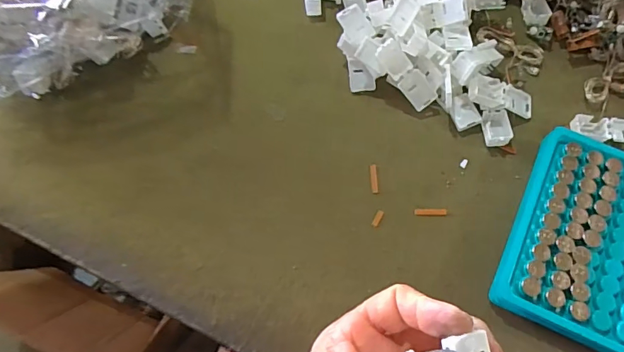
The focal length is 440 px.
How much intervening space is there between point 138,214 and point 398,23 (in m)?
0.232

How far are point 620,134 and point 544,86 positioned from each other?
2.71 inches

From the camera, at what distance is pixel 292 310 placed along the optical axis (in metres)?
0.284

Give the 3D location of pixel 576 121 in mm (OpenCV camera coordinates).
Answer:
(200, -42, 310)

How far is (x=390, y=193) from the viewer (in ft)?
1.017

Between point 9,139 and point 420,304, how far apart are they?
322mm

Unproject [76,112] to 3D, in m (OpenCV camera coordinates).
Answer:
(-0.170, -0.046, 0.353)

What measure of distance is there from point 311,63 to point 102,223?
0.628ft

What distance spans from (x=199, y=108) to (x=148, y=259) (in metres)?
0.117

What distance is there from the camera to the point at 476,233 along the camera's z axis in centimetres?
29.3

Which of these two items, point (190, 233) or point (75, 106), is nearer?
point (190, 233)

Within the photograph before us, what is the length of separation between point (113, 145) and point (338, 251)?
0.179 metres

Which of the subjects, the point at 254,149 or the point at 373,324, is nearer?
the point at 373,324

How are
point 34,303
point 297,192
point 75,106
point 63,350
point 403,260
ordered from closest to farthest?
1. point 403,260
2. point 297,192
3. point 75,106
4. point 63,350
5. point 34,303

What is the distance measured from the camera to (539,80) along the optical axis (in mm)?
340

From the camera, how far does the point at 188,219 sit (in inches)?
12.49

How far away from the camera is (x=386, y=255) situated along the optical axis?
0.960 feet

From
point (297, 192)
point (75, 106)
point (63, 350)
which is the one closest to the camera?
point (297, 192)

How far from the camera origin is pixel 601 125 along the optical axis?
0.309m

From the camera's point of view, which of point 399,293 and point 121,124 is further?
point 121,124

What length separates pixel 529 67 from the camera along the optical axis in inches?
13.48

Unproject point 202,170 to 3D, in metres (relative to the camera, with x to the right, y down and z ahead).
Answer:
(-0.077, -0.004, 0.330)

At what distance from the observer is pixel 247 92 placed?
0.356 meters
